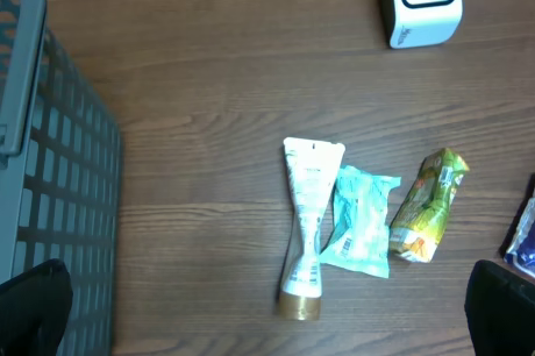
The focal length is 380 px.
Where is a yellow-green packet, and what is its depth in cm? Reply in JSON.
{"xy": [419, 222], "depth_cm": 42.4}
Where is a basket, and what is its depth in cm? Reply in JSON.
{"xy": [6, 139], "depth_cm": 22.8}
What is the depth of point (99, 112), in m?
0.414
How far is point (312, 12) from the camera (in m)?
0.569
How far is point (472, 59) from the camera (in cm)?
53.6
